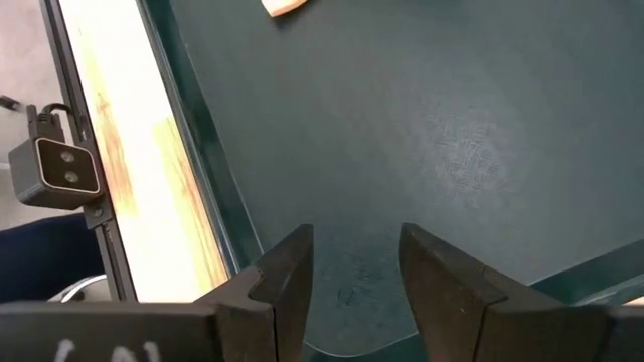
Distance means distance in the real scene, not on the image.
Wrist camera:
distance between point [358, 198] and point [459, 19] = 154 mm
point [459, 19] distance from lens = 242 mm
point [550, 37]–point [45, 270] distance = 751 mm
